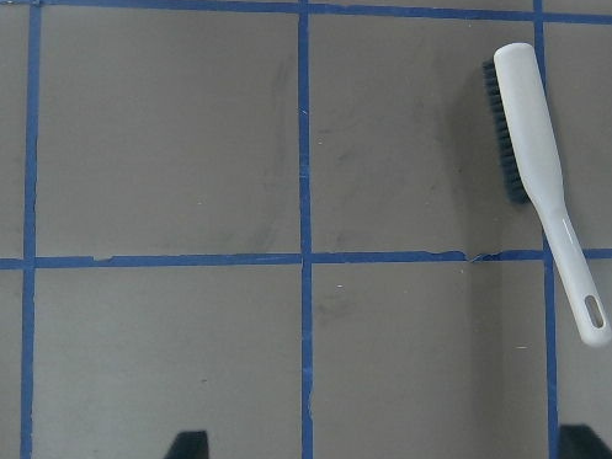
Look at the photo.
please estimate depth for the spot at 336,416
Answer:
0.527 meters.
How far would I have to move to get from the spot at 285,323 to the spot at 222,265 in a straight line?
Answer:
0.079 meters.
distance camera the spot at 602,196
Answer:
0.552 meters.
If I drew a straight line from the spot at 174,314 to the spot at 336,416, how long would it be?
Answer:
0.176 meters.
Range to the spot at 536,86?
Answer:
0.499 meters.
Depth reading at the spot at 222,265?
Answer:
0.529 meters.
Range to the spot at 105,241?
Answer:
0.524 meters.
